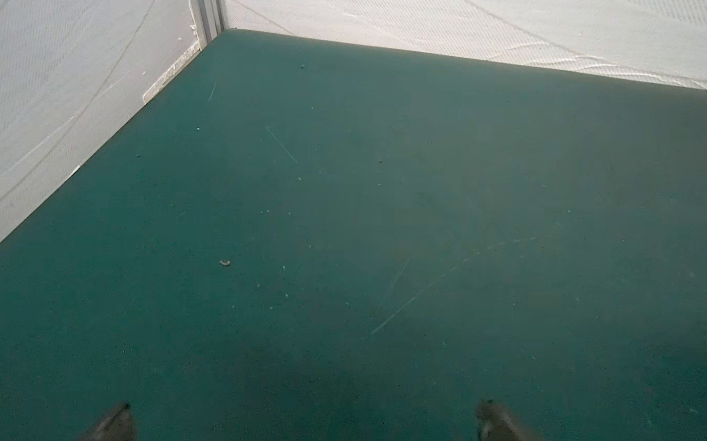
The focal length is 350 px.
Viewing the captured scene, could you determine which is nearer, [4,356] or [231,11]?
[4,356]

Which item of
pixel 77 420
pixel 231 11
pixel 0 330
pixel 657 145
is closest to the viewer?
pixel 77 420

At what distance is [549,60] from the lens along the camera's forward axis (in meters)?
0.396

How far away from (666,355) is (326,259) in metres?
0.177

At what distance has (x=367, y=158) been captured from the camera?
281 mm

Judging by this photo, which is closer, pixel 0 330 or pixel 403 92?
pixel 0 330

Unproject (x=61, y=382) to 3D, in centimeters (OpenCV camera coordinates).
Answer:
(-14.6, 7.6, 15.6)

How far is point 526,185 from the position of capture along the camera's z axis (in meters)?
0.272

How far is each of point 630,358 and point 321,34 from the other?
40.2cm

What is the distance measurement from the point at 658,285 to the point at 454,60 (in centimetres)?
26.5

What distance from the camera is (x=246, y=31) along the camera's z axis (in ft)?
1.377

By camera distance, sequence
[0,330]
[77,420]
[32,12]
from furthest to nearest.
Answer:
[32,12]
[0,330]
[77,420]

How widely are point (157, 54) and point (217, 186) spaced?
0.229 meters

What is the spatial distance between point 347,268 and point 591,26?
340 millimetres

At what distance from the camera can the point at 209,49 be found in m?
0.386

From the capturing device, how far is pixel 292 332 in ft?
0.607

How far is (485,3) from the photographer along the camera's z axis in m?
0.374

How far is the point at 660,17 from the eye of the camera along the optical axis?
35.5cm

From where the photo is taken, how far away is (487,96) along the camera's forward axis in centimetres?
34.7

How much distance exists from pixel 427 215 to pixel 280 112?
0.162m

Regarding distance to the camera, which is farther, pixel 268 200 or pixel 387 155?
pixel 387 155

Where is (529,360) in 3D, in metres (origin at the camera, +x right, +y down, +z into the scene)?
(0.086, 0.065, 0.189)

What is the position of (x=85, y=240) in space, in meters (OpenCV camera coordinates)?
(-0.178, 0.013, 0.209)
